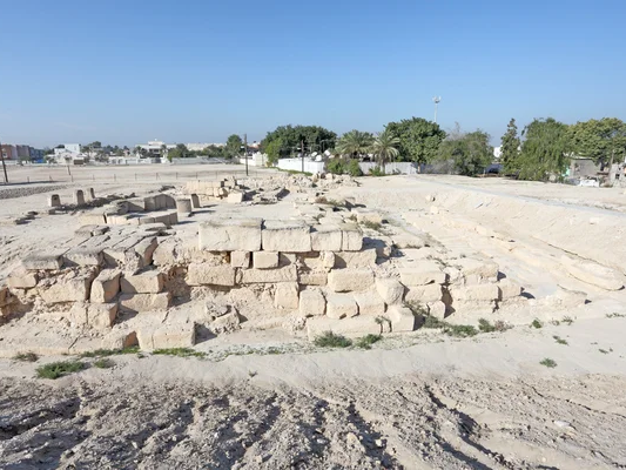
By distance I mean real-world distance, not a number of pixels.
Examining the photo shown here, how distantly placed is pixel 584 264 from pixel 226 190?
17.2 metres

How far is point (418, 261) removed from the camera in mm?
8103

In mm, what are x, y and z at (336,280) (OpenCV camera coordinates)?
(449, 883, 7146)

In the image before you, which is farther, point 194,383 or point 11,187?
point 11,187

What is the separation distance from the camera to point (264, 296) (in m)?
7.13

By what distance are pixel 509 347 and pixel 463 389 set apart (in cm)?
176

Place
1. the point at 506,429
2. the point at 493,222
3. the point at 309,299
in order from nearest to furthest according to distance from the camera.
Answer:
1. the point at 506,429
2. the point at 309,299
3. the point at 493,222

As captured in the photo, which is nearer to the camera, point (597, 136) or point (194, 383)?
point (194, 383)

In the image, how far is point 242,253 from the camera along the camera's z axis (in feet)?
23.1

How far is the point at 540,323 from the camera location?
6904 mm

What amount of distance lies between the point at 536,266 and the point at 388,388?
7.76 metres

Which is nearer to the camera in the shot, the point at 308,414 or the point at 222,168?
the point at 308,414

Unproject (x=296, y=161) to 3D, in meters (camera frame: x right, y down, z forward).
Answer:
(-2.38, -10.34, 51.16)

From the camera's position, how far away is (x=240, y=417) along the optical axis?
12.7 ft

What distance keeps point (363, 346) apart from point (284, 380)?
5.03 feet

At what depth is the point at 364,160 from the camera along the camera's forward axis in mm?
43665

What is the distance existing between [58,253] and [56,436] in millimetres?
4569

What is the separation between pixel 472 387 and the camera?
486 centimetres

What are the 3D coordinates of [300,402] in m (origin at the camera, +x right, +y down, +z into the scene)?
(-0.16, 2.01, 4.36)

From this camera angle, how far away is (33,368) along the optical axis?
5.16 meters

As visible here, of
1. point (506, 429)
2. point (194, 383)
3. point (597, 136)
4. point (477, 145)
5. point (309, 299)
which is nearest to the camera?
point (506, 429)

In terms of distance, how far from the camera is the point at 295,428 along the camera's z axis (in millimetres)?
3588

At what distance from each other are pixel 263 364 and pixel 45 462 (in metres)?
2.98
